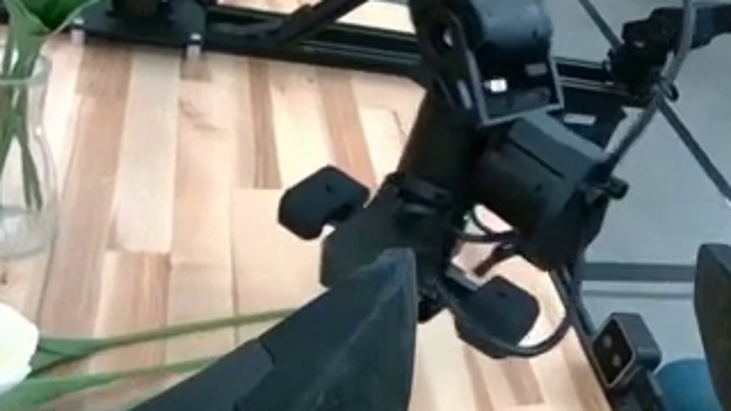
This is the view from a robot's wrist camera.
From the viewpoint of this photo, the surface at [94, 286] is 551 mm away.
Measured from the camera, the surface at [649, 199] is 2399 mm away.
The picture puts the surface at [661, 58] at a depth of 899 mm.
